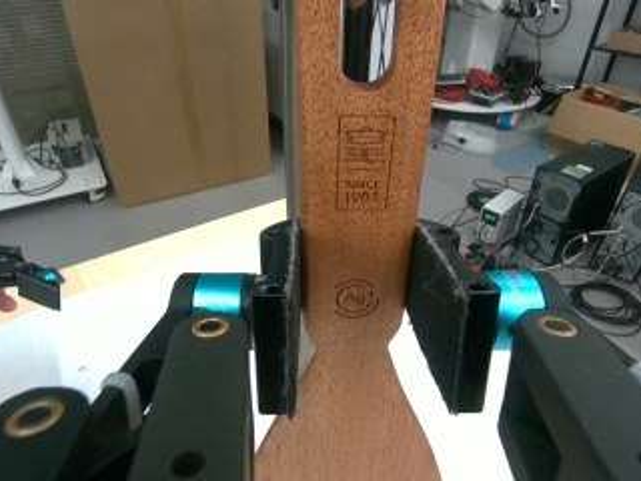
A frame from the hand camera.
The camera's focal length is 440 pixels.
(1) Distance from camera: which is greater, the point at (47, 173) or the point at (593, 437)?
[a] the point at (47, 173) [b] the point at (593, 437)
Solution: [a] the point at (47, 173)
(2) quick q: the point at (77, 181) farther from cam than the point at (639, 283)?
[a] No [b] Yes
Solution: [b] Yes
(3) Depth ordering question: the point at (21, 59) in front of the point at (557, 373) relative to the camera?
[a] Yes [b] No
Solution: [b] No
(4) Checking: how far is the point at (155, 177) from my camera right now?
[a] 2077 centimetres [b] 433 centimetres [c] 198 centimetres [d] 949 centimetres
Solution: [c] 198 centimetres
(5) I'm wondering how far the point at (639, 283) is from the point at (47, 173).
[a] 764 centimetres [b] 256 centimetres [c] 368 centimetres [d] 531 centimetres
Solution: [b] 256 centimetres
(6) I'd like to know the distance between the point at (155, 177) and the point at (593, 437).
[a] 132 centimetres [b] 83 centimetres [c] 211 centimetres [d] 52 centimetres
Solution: [c] 211 centimetres
